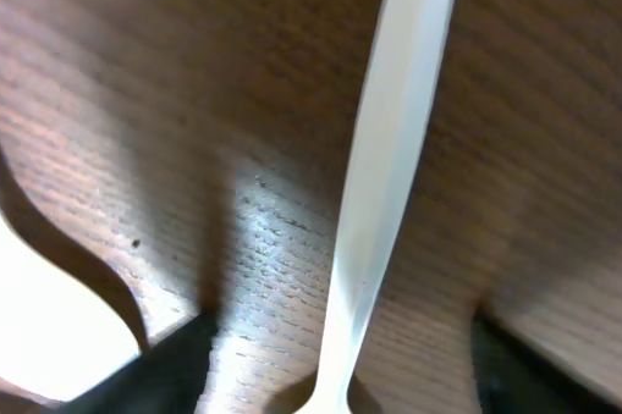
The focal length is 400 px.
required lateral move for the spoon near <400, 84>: right
